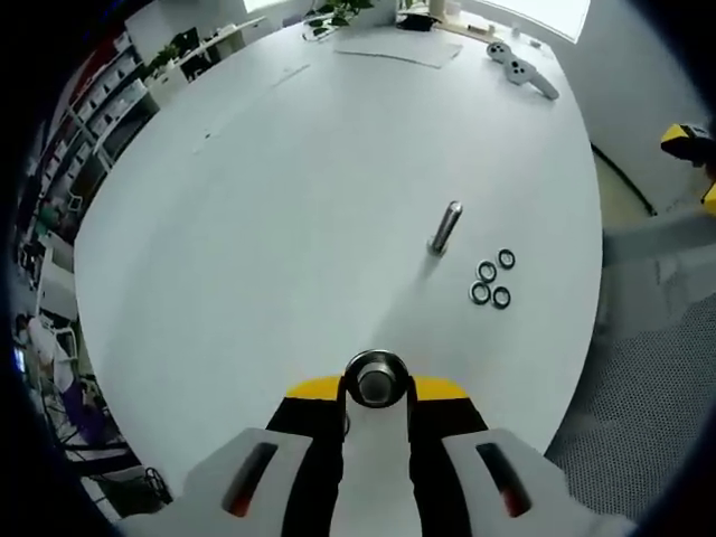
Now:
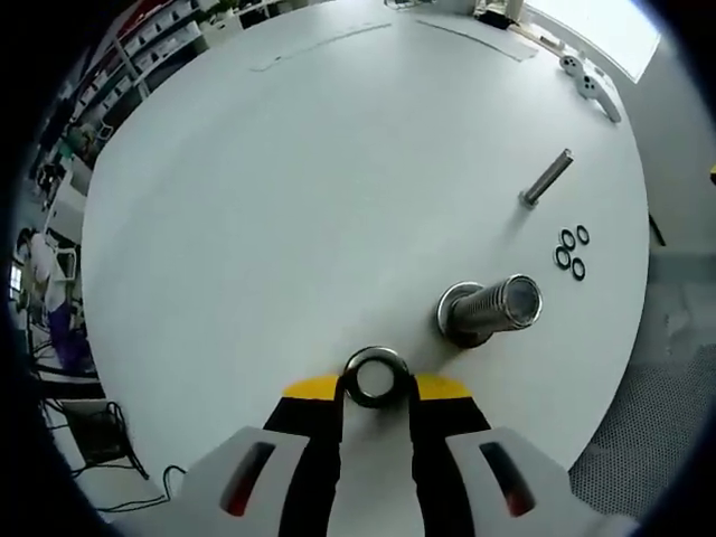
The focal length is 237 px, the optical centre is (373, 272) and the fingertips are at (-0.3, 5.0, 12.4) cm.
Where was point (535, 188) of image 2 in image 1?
[438, 239]
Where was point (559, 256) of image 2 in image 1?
[477, 293]
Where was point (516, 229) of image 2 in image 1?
[427, 281]
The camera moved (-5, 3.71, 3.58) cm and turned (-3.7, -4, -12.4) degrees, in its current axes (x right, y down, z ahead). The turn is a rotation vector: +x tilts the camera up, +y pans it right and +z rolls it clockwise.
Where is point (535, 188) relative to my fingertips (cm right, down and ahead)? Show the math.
In image 1: (438, 239)
Lens distortion: too large to triangulate
Depth by eye ≈ 13.1 cm
Right of the camera ≈ 11.5 cm
Down from the camera ≈ -5.9 cm
From the fingertips = (right, down, depth) − fingertips = (11.5, -5.9, 13.1) − (-0.3, 5.0, 12.4) = (11.8, -10.9, 0.7) cm
Between the fingers? no
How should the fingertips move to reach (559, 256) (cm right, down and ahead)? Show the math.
In image 1: (477, 293)
Lens distortion: too large to triangulate
Depth by eye ≈ 14.3 cm
Right of the camera ≈ 14.7 cm
Down from the camera ≈ -1.2 cm
From the fingertips = (right, down, depth) − fingertips = (14.7, -1.2, 14.3) − (-0.3, 5.0, 12.4) = (15.0, -6.2, 1.9) cm
Between the fingers? no
